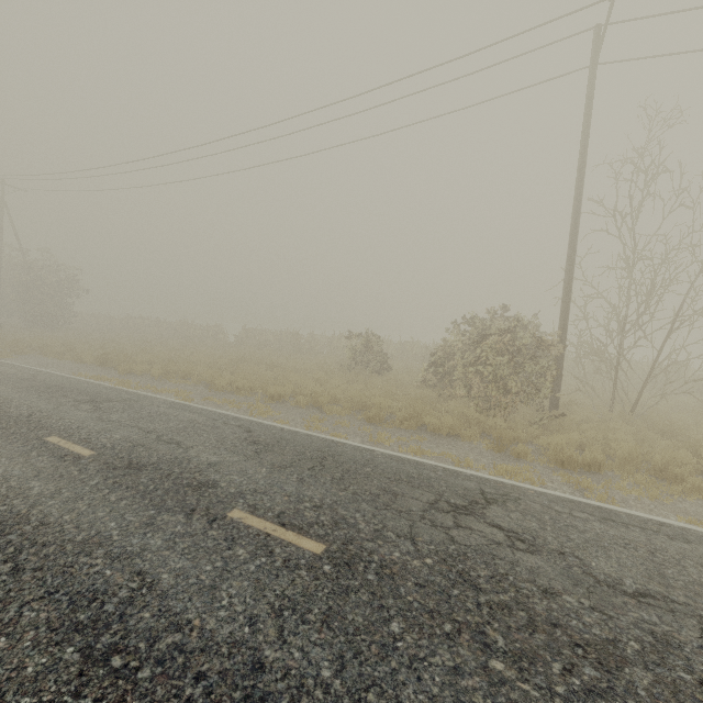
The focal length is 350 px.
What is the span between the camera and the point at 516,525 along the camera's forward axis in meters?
5.04

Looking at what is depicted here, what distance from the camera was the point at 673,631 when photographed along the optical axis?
3.38 m

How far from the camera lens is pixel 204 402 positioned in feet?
37.0

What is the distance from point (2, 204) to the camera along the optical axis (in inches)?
1121

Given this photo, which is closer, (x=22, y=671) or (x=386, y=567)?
(x=22, y=671)

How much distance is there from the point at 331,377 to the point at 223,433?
26.3 ft

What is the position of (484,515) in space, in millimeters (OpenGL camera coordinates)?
(1990, -2449, -5242)

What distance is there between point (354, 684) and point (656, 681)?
2.48 metres

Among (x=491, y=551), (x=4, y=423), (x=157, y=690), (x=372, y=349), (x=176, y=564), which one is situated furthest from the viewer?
(x=372, y=349)

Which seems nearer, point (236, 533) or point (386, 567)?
point (386, 567)

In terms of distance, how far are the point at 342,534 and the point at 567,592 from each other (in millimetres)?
2574

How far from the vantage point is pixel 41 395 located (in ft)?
33.0

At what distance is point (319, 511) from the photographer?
505cm

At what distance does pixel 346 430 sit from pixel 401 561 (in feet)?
17.8

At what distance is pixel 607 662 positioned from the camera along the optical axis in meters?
3.01

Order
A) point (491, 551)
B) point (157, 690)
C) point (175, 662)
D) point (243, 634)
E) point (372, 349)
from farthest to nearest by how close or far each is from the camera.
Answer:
point (372, 349), point (491, 551), point (243, 634), point (175, 662), point (157, 690)

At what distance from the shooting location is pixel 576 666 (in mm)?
2965

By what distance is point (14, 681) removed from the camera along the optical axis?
8.73ft

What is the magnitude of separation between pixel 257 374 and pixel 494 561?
13.2m

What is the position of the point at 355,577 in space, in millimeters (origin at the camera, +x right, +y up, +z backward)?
(42, -2455, -3822)

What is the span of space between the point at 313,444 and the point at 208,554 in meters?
3.81

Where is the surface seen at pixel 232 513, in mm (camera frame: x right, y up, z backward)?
(-1648, -2240, -4859)

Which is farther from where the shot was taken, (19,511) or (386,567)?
(19,511)
